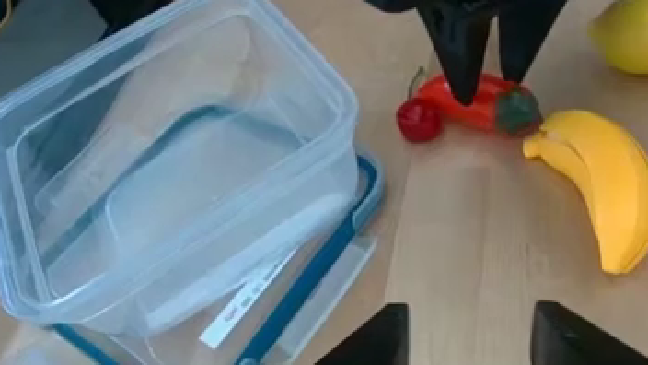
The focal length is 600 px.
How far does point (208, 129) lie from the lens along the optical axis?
0.400m

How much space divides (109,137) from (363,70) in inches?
6.68

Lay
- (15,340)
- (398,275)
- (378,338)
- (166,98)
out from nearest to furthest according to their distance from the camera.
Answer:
(378,338)
(398,275)
(15,340)
(166,98)

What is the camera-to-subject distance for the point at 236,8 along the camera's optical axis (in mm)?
365

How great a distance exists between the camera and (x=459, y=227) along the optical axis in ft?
0.981

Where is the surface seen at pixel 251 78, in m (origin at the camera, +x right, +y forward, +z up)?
(-0.046, 0.410, 0.067)

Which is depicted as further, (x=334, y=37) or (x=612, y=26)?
(x=334, y=37)

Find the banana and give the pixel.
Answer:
(608, 183)

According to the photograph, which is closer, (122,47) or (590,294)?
(590,294)

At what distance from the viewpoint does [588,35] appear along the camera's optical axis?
0.357 meters

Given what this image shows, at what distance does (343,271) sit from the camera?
0.301m

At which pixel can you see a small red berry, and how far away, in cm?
(418, 118), 33.8 cm

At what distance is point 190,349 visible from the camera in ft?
0.988

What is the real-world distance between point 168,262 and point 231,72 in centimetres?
19.0

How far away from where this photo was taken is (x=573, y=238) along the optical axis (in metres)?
0.273

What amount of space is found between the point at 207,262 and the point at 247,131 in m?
0.119

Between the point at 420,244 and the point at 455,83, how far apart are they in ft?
0.273

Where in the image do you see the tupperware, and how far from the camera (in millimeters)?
(175,192), 377 millimeters

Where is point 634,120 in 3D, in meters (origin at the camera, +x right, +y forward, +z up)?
(0.168, 0.304, 0.034)

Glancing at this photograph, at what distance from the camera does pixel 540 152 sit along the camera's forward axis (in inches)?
11.81
